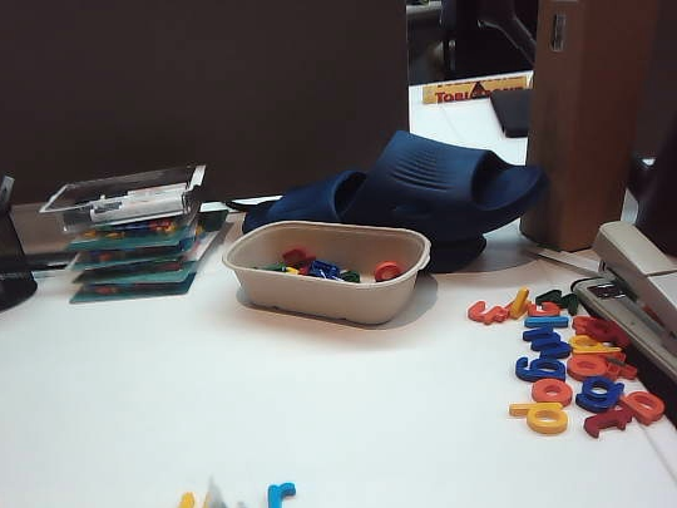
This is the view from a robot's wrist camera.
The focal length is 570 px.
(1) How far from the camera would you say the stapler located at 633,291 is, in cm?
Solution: Roughly 42.5 centimetres from the viewpoint.
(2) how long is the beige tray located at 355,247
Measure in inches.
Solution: around 6.9 inches
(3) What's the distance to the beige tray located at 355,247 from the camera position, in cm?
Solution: Its depth is about 56.4 centimetres.
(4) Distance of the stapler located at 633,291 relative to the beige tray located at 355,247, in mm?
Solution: ~239 millimetres
